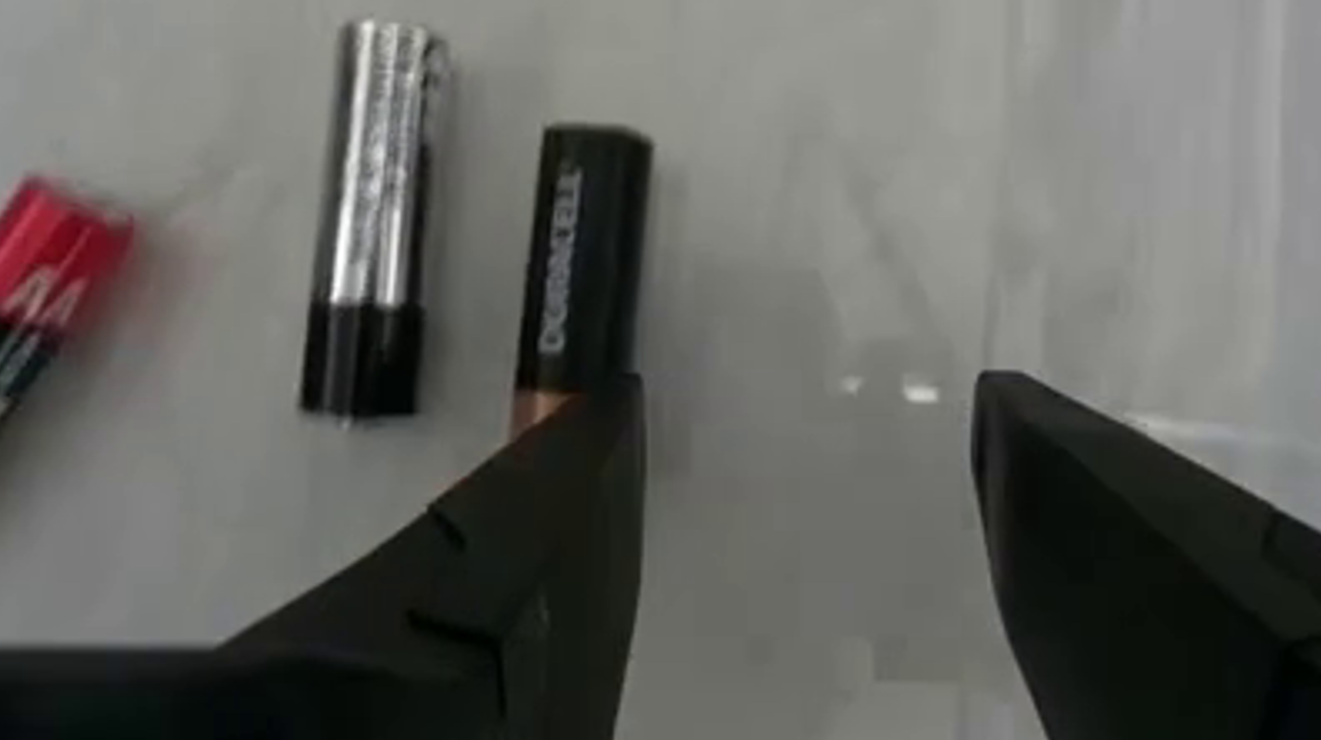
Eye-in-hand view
Question: I'm about to grab the silver-and-black battery. How wide is it? (Unit: cm)
Answer: Close to 1.2 cm.

Question: How long is the silver-and-black battery from one end to the other? (Unit: cm)
Answer: About 4.8 cm, I think.

Question: Camera-to-silver-and-black battery range? (Unit: cm)
Answer: About 12.8 cm from the camera.

